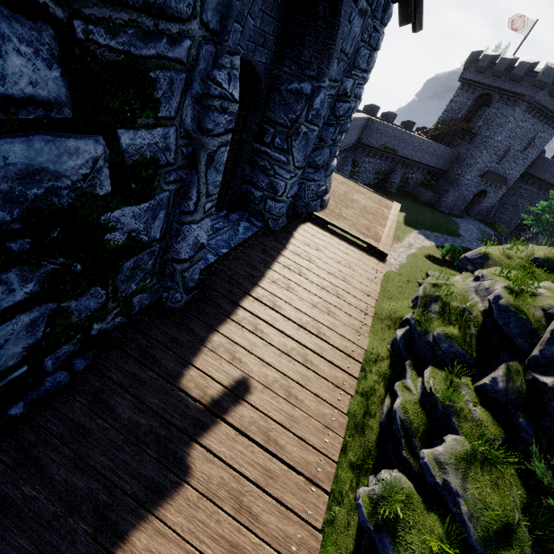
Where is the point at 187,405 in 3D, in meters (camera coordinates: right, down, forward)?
(-0.96, 1.38, 3.06)

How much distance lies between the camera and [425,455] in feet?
24.5

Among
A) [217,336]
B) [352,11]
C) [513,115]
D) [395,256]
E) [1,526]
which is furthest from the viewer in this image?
[513,115]

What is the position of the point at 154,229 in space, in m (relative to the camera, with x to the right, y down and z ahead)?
(-1.30, -0.50, 3.02)

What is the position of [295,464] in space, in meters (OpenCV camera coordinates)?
(0.19, 1.96, 2.98)

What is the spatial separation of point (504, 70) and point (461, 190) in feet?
44.4

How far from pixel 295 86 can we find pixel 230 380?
5.03 m

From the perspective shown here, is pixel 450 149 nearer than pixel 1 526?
No

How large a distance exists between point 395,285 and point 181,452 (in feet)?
57.9

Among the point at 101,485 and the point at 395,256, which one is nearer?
the point at 101,485

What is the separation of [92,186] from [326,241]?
18.7 ft

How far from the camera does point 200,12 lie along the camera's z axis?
2.15 meters

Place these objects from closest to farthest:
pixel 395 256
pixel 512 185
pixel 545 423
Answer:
pixel 545 423
pixel 395 256
pixel 512 185

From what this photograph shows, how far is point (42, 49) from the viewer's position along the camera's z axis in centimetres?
145

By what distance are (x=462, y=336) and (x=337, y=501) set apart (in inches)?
267

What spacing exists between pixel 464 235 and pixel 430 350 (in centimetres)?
2809

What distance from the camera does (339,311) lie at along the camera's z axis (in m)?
5.20

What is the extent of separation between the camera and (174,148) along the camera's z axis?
2651mm

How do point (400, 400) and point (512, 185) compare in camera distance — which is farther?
point (512, 185)

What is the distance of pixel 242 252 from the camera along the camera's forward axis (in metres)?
5.59

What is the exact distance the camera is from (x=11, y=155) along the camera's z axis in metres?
1.56

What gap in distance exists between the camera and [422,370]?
10.3 metres

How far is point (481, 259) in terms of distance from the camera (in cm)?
1494
